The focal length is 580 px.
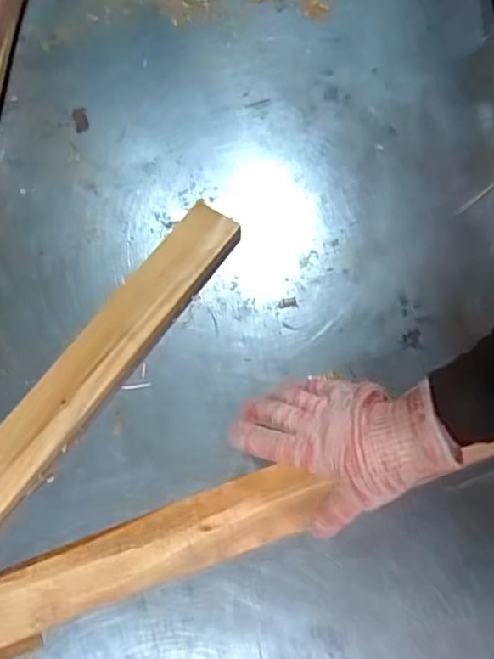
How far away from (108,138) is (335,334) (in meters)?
0.379

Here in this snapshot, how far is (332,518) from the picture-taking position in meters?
0.461

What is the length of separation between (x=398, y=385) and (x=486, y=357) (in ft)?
0.440

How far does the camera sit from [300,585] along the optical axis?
474mm

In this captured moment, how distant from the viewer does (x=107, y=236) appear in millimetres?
671

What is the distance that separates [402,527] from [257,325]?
0.775ft

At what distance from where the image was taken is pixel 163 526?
1.586 feet

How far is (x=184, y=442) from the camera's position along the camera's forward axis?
541 mm

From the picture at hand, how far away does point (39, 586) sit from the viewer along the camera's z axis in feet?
1.523

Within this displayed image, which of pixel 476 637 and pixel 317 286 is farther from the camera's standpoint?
pixel 317 286

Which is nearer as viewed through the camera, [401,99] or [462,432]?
[462,432]

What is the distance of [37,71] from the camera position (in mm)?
768

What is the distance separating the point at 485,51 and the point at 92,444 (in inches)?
25.99

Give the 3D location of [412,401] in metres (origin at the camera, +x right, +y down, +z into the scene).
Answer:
(0.123, 0.055, 0.437)

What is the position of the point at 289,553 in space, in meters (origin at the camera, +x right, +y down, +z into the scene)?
(0.035, 0.191, 0.483)

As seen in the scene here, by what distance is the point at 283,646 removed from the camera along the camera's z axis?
17.95 inches

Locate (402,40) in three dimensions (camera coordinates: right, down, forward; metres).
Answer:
(0.199, -0.371, 0.778)

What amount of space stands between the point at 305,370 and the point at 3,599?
13.33 inches

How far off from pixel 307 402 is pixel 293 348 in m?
0.106

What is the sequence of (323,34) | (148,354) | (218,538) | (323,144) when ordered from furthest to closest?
(323,34)
(323,144)
(148,354)
(218,538)

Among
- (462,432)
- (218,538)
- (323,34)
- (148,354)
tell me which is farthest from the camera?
(323,34)

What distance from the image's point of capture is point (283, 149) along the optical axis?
690 millimetres
